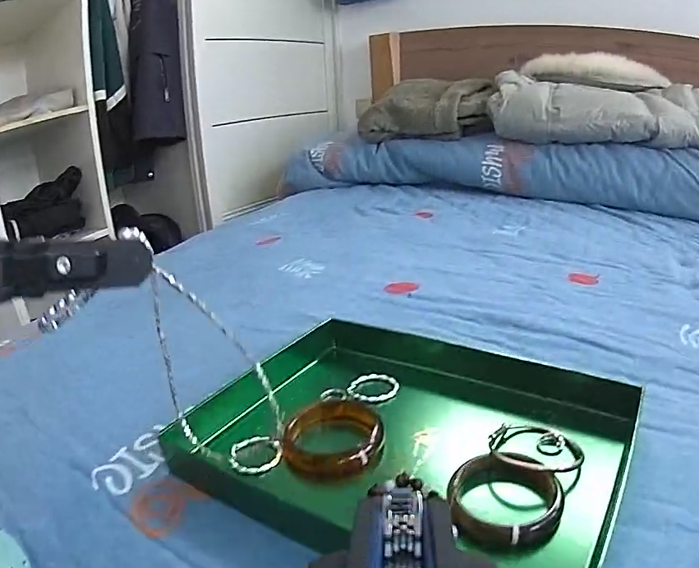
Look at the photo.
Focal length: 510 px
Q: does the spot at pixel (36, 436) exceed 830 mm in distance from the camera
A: no
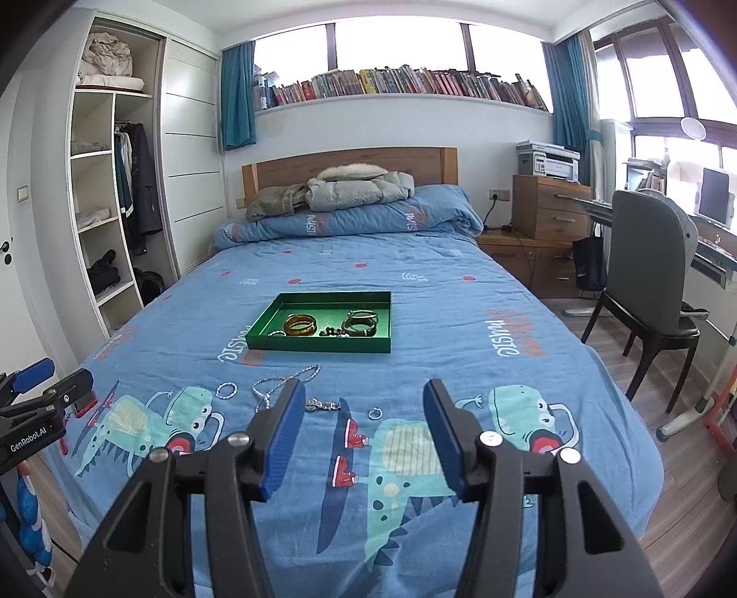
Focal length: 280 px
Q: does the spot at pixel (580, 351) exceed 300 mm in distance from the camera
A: yes
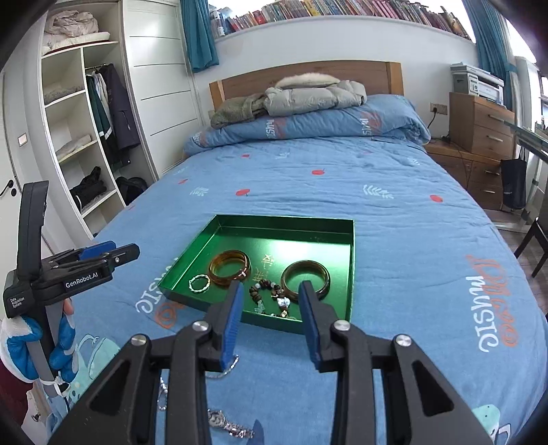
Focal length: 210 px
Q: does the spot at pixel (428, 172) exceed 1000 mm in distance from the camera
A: no
